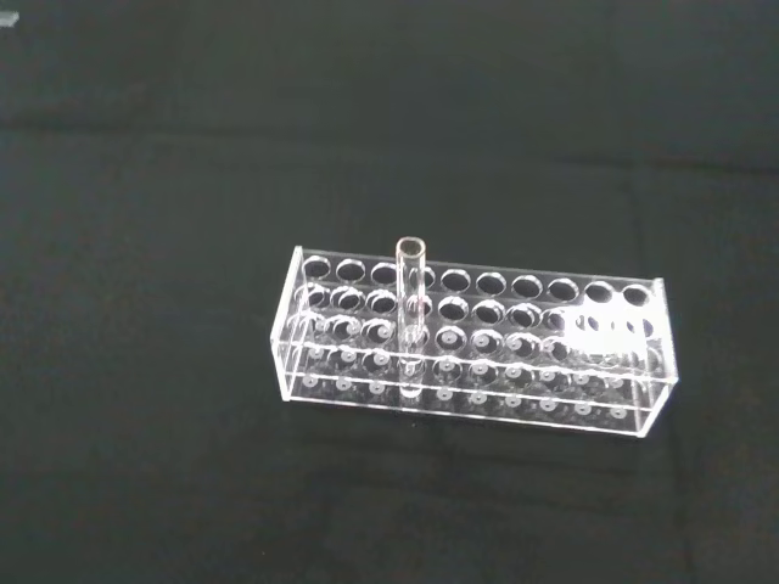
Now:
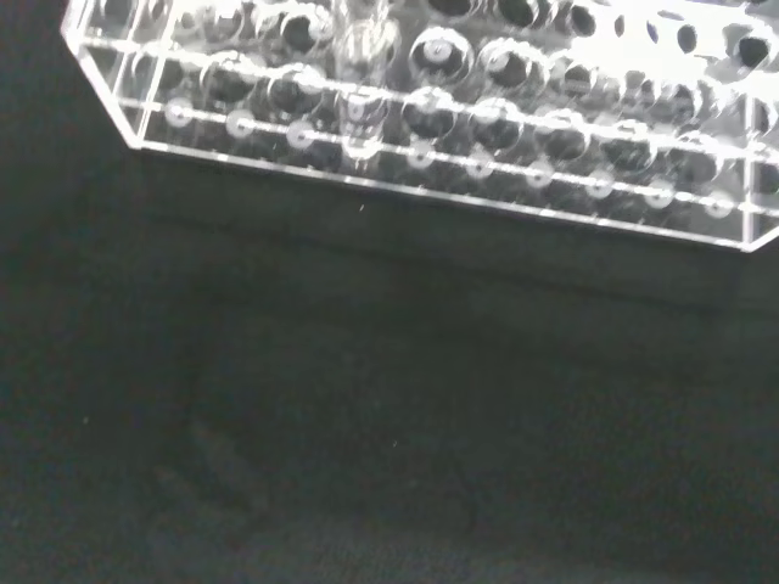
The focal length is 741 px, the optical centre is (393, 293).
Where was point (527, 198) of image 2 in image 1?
[507, 414]
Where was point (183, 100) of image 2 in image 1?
[315, 370]
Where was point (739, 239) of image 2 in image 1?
[634, 430]
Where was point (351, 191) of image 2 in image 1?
[406, 416]
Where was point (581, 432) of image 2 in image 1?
[554, 547]
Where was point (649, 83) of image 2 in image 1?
[564, 347]
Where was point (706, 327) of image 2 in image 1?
[623, 483]
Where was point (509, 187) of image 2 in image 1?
[496, 407]
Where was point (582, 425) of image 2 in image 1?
[555, 543]
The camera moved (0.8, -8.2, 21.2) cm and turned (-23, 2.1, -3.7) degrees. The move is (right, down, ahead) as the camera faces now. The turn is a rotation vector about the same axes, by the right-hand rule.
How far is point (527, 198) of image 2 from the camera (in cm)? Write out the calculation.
Match in image 1: (507, 414)
Lens distortion: small
Corrected for the turn = (507, 414) rotated by (23, -2.1, 3.7) degrees = (482, 119)
Shift in y = 119 - 198 = -79 px
Pixels from centre = 119 - 293 = -174 px
Depth = (focal length · move down - pixels from centre · move ahead) / shift = (741 · (-8.2) - (-174) · 21.2) / (-79) = (-6076.2 - (-3688.8)) / (-79) = -2387.4 / (-79) = 30.2 cm
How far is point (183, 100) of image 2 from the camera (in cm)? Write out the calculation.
Match in image 1: (315, 370)
Lens distortion: small
Corrected for the turn = (315, 370) rotated by (23, -2.1, 3.7) degrees = (288, 59)
Shift in x = 288 - 183 = 105 px
Pixels from centre = 288 - 393 = -105 px
Depth = (focal length · move right - pixels from centre · move ahead) / shift = (741 · 0.8 - (-105) · 21.2) / 105 = (592.8 - (-2226)) / 105 = 2818.8 / 105 = 26.8 cm
